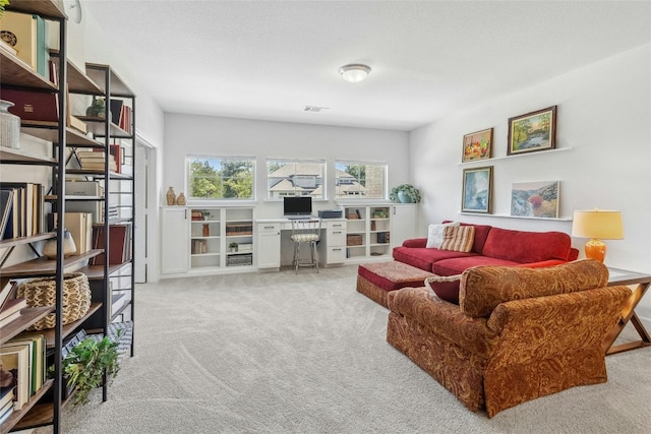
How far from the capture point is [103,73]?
2.20 metres

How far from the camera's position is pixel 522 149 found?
4.21 metres

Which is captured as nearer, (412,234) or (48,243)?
(48,243)

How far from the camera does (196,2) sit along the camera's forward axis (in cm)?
239

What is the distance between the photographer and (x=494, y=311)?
1698 millimetres

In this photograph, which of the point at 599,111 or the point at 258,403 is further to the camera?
the point at 599,111

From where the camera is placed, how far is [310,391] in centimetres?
206

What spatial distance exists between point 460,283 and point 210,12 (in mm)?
2596

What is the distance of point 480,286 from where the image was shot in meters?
1.75

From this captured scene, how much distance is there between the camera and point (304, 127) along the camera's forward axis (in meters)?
5.98

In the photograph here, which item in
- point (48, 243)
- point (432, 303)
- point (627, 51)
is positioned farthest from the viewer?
point (627, 51)

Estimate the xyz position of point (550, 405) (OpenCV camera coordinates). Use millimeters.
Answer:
(1286, 1074, 1908)

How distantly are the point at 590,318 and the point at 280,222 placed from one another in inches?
163

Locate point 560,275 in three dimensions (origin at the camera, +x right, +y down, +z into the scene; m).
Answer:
(1.34, 0.34, 1.90)

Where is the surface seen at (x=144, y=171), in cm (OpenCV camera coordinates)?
(-251, -64, 465)

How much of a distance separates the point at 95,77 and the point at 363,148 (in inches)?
187

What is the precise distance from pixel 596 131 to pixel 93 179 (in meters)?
4.63

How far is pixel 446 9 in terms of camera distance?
246 centimetres

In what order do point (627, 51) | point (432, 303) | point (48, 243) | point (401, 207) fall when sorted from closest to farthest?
1. point (48, 243)
2. point (432, 303)
3. point (627, 51)
4. point (401, 207)

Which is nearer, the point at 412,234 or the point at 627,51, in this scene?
the point at 627,51

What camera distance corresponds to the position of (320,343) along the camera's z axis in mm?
2762

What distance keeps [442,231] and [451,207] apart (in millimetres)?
869

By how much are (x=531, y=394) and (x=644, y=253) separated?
7.09 feet
